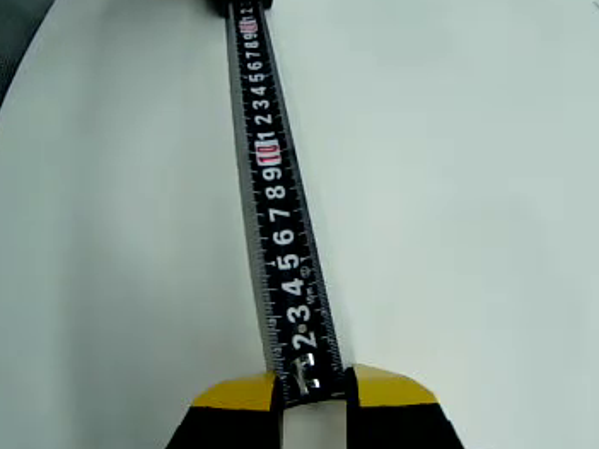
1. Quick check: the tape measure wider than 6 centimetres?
No.
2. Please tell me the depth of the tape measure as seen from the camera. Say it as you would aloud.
Thirteen centimetres.
